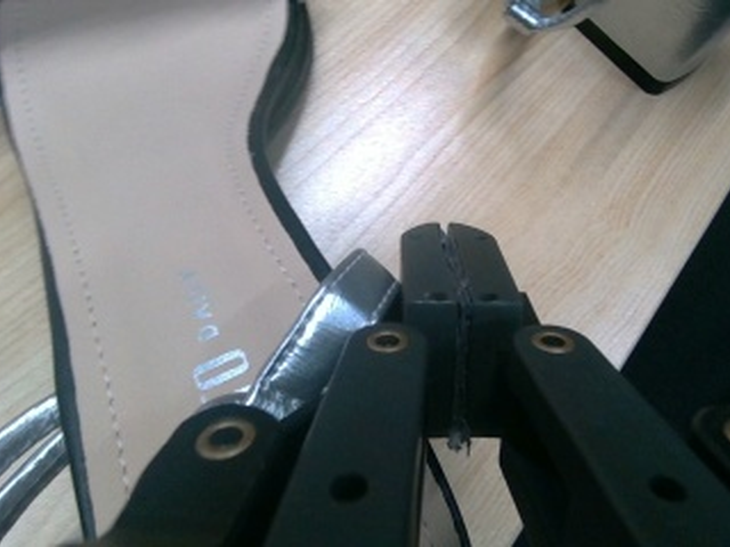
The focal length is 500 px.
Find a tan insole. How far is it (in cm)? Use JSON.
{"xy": [133, 76], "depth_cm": 13.1}
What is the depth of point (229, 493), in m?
0.052
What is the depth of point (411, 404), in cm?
6.4
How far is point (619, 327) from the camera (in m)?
0.152
